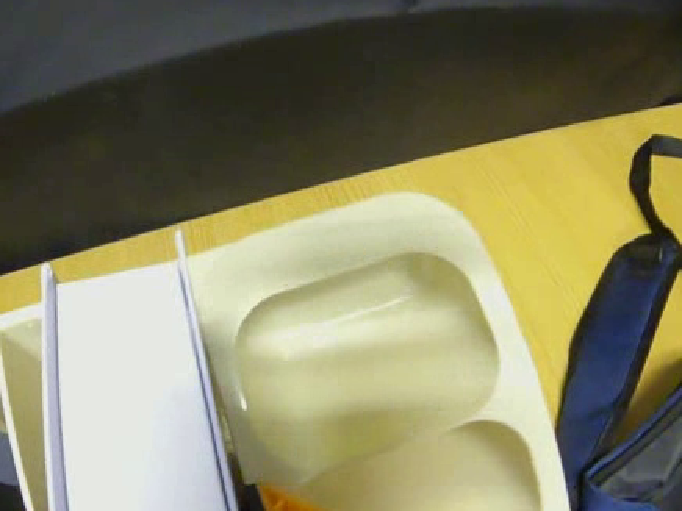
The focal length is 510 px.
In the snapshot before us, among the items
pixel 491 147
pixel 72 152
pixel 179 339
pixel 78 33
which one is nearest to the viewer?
pixel 179 339

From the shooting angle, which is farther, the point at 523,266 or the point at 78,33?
the point at 523,266

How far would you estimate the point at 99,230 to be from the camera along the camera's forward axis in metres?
0.377

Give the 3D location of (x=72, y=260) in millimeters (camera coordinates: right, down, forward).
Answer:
(-231, 3, 383)

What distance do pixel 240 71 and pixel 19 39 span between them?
5.67 inches

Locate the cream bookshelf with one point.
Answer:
(377, 338)

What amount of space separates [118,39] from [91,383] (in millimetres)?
248

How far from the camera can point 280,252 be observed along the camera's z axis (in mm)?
166

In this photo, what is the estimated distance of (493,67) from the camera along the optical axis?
0.368 meters

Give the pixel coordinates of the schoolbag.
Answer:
(673, 461)

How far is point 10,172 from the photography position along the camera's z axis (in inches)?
11.53

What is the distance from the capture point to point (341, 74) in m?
0.329

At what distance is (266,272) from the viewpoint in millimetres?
165

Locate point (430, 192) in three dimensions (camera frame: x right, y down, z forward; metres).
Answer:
(0.079, -0.060, 0.418)

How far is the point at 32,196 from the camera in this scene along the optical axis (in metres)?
0.318

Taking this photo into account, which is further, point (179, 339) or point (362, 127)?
point (362, 127)

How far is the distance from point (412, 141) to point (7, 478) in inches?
15.65

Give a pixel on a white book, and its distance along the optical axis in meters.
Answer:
(149, 494), 0.094 meters

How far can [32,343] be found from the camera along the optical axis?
15.1 cm

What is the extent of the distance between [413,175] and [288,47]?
17.7cm
